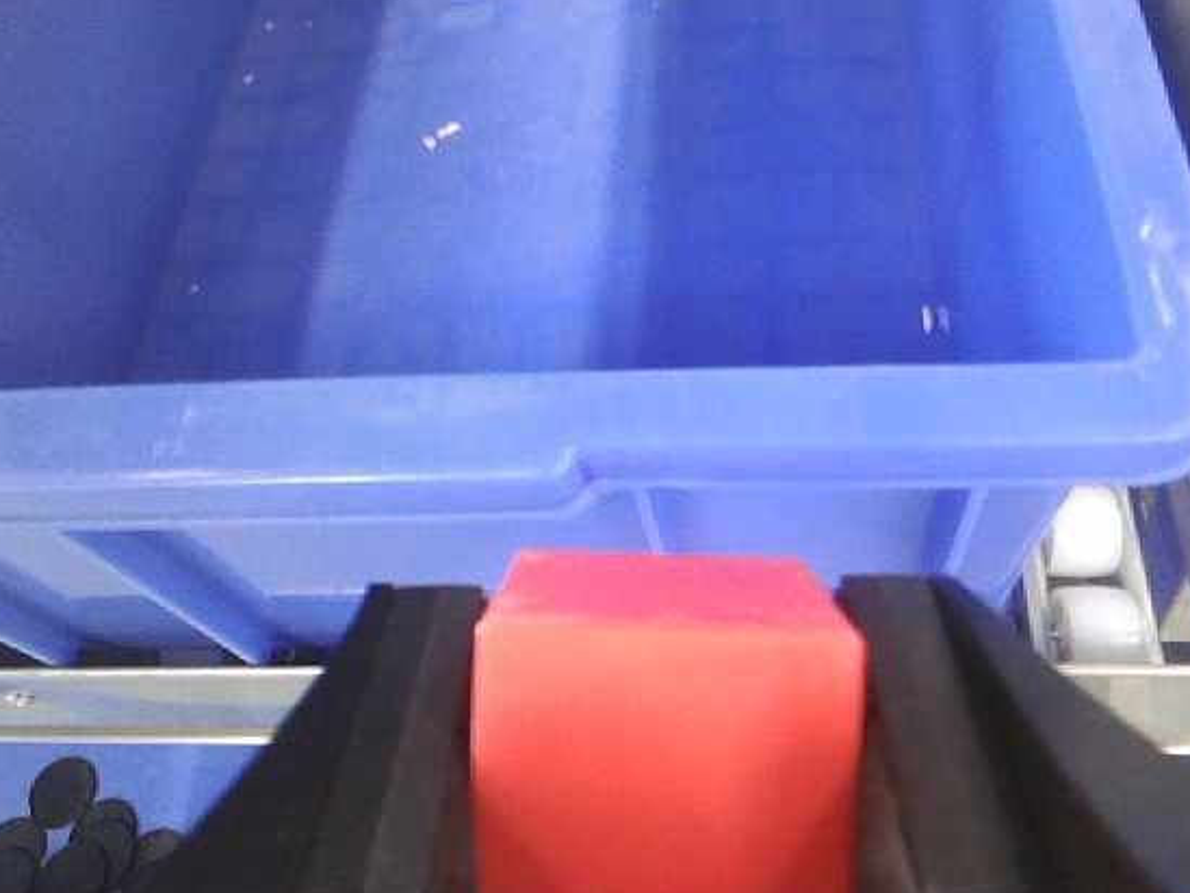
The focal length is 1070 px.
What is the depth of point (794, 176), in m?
0.442
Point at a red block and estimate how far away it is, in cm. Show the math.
Location: (664, 735)
Opposite edges: (471, 734), (863, 734)
Apparent span = 863 − 471 = 392 px
Physical span ≈ 3.4 cm
Distance from the camera = focal length × physical span ÷ apparent span = 1070 × 3.4 ÷ 392 = 9.3 cm
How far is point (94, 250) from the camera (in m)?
0.407
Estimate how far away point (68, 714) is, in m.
0.387
